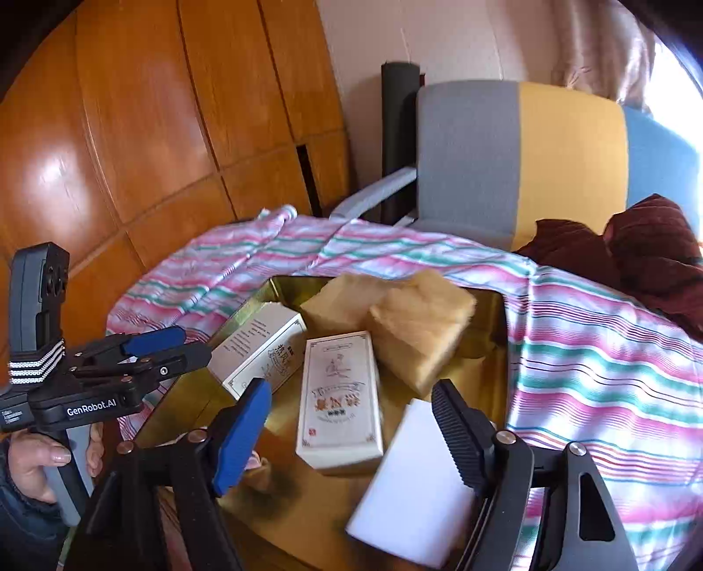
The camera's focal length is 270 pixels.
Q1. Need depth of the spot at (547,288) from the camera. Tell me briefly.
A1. About 28.8 centimetres from the camera.

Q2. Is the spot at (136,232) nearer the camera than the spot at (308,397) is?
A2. No.

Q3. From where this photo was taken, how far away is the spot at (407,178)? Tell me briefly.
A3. Around 84.7 centimetres.

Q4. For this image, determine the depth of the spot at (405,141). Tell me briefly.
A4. Looks like 89.8 centimetres.

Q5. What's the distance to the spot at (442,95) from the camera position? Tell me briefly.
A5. Close to 67.6 centimetres.

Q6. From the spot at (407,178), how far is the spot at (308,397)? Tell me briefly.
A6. 87.6 centimetres

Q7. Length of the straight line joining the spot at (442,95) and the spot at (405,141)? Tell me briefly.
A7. Close to 25.6 centimetres.

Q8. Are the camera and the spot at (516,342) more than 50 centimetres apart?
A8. No.

